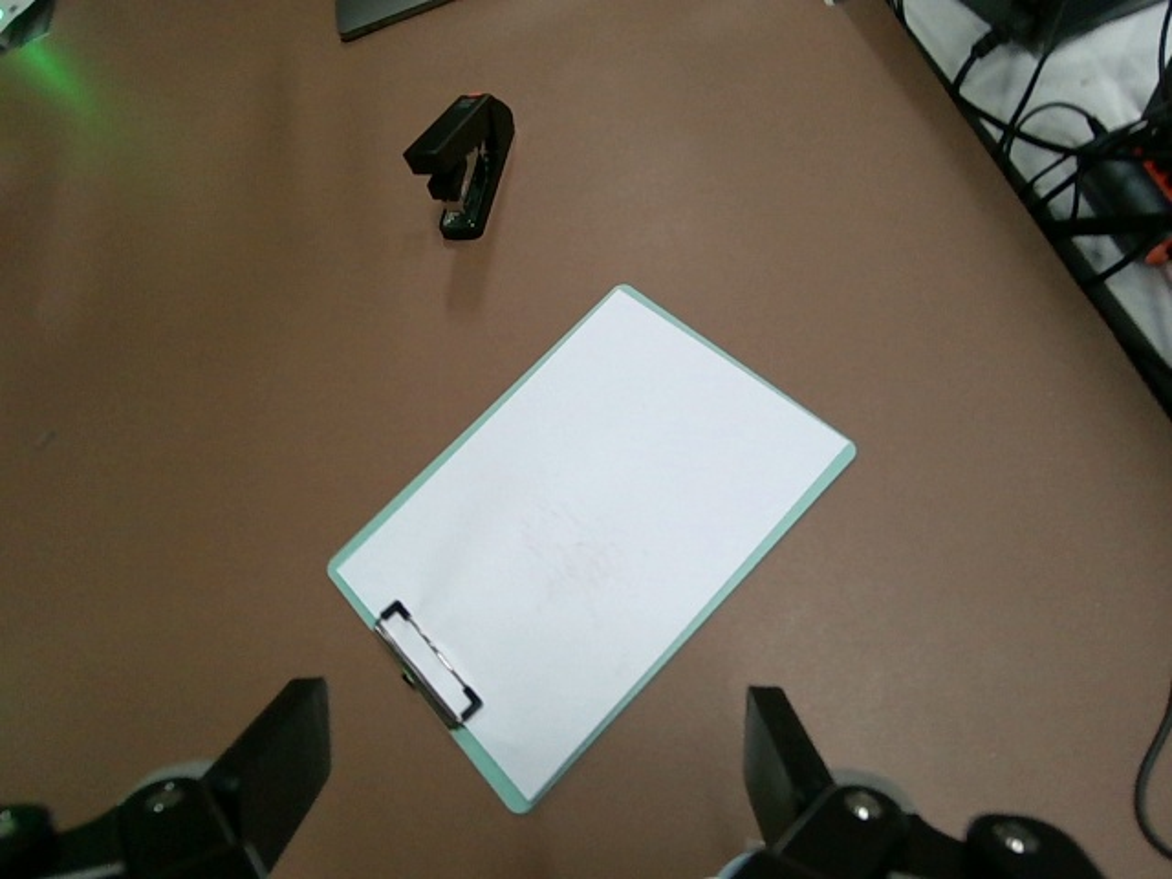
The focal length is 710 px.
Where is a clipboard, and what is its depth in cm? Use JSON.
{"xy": [539, 572], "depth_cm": 46.9}
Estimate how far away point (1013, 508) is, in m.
0.422
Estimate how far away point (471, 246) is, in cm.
60.8
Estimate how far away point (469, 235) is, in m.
0.608
